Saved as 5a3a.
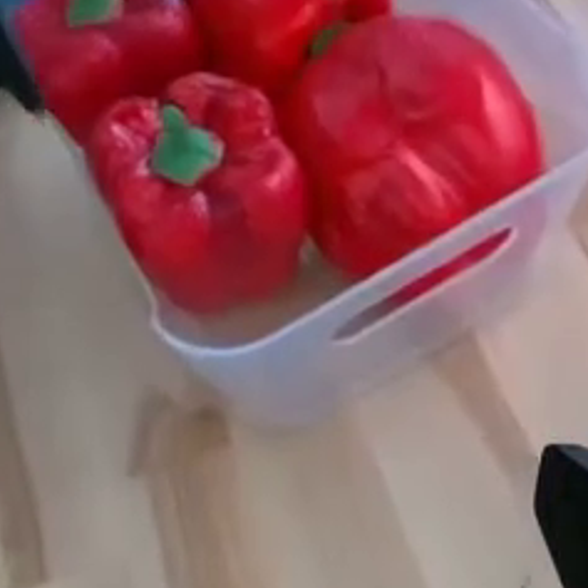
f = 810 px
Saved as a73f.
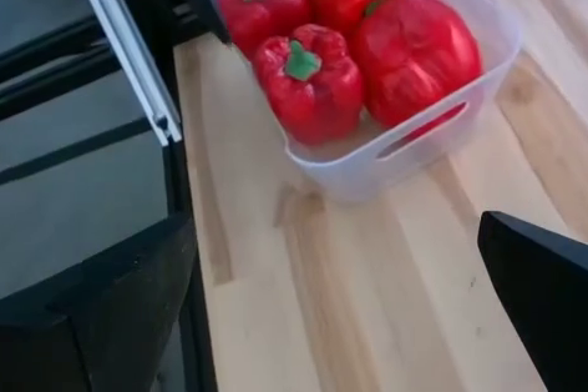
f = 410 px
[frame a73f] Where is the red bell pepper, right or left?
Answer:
right
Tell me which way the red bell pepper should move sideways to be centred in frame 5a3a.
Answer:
left
